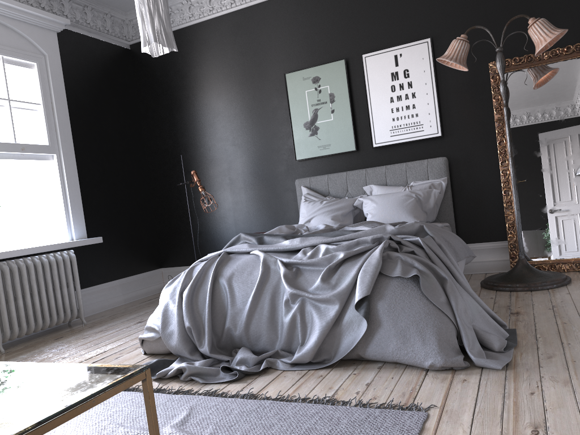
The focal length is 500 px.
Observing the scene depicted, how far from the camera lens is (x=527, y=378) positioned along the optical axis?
8.20 ft

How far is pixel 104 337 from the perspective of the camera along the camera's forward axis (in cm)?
466

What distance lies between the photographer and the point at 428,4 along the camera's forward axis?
5.41m

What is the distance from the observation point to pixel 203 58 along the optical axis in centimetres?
662

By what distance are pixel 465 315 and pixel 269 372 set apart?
1218 mm

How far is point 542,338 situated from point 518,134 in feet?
8.88

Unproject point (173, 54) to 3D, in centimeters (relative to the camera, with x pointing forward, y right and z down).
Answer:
(681, -159, -235)

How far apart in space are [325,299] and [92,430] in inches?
57.6

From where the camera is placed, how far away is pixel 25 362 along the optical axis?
182 cm

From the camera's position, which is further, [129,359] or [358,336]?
[129,359]

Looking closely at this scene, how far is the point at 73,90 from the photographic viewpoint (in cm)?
611

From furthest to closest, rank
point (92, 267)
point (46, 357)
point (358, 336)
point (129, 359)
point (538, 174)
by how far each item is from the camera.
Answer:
1. point (92, 267)
2. point (538, 174)
3. point (46, 357)
4. point (129, 359)
5. point (358, 336)

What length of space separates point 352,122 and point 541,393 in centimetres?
405

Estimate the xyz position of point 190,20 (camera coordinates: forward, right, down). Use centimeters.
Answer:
(661, -132, -273)

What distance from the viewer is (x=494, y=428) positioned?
2.05 metres

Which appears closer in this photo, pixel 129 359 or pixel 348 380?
pixel 348 380

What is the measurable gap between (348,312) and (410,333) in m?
0.40

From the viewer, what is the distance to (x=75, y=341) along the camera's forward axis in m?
4.65

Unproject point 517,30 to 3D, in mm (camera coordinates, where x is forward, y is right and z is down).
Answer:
(5084, 2308, -1997)

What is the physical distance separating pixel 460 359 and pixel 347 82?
3.92 meters

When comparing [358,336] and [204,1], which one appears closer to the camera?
[358,336]

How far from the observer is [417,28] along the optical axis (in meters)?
5.48

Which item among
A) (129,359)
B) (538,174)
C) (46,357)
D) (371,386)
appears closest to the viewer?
(371,386)
